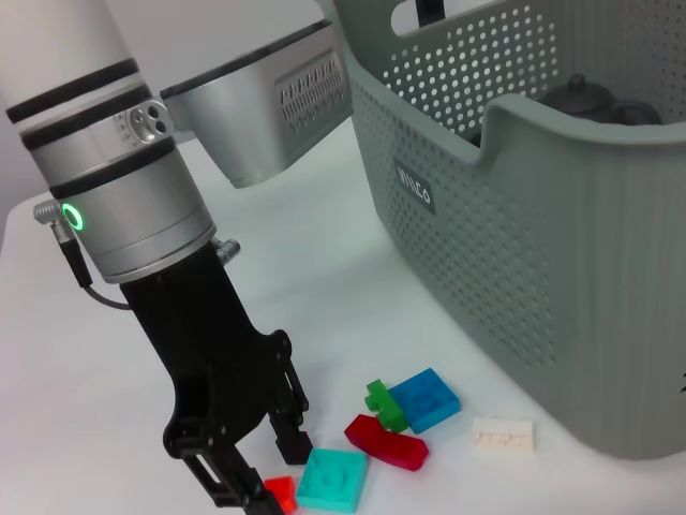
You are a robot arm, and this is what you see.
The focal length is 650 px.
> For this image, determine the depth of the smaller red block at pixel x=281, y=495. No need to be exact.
It's roughly 35 centimetres from the lens.
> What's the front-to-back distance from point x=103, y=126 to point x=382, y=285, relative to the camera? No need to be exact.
Point x=382, y=285 is 22 centimetres farther back.
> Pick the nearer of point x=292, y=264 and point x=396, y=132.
Point x=396, y=132 is closest.
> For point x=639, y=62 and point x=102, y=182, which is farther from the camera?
Point x=639, y=62, it's more distant.
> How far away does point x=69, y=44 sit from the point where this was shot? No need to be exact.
Looks like 25 centimetres.
